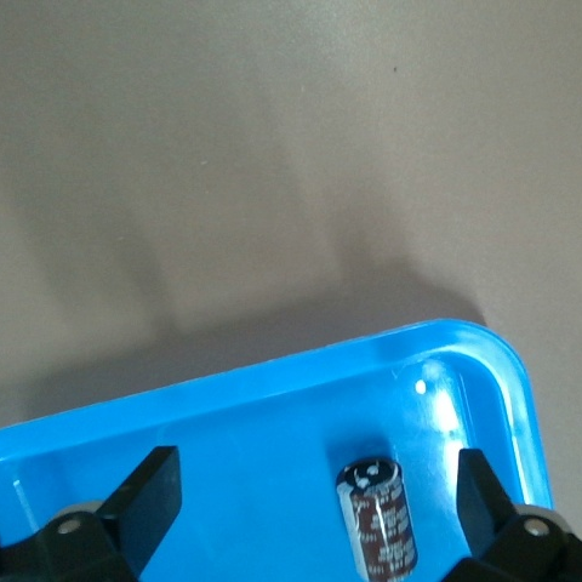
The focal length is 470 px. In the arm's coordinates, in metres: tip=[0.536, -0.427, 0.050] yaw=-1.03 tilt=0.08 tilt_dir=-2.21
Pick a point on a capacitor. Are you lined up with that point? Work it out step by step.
Capacitor: pixel (380, 523)
Where the gripper would land: (322, 410)
Gap right in the picture ≈ 0.024 m
Gap up in the picture ≈ -0.040 m
Picture right, in the arm's axes = (cos(yaw), sin(yaw)) = (cos(-1.03), sin(-1.03)) = (0.515, -0.857)
Picture up, in the arm's axes = (-sin(yaw), cos(yaw)) = (0.857, 0.515)
Move = gap right × picture right + gap up × picture up = 0.024 × (0.515, -0.857) + (-0.040) × (0.857, 0.515) = (-0.022, -0.041) m
Goal = tip + move = (0.536, -0.427) + (-0.022, -0.041) = (0.514, -0.468) m
Length of the move = √((-0.022)² + (-0.041)²) = 0.047 m
Lined up (within 0.02 m)? 0.047 ≥ 0.02, so no
